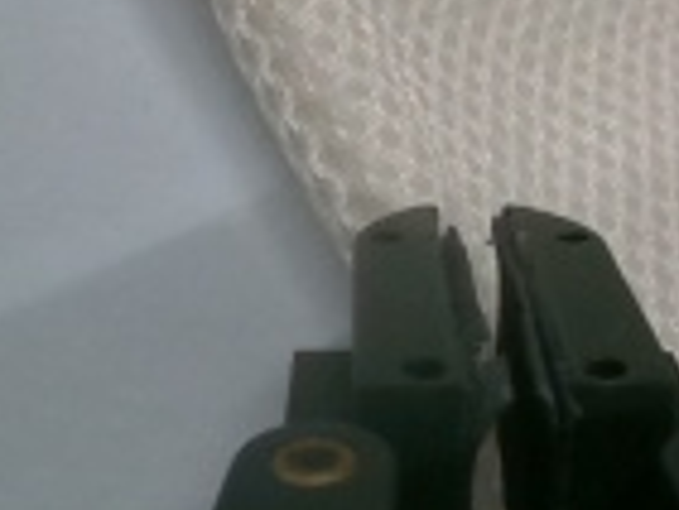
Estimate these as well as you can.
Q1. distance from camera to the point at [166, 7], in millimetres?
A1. 138

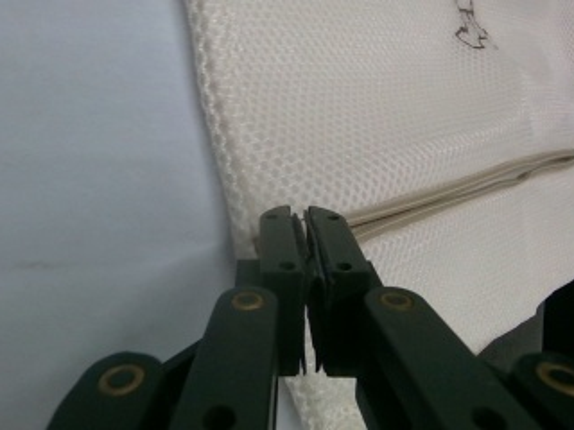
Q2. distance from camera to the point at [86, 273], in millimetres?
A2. 104

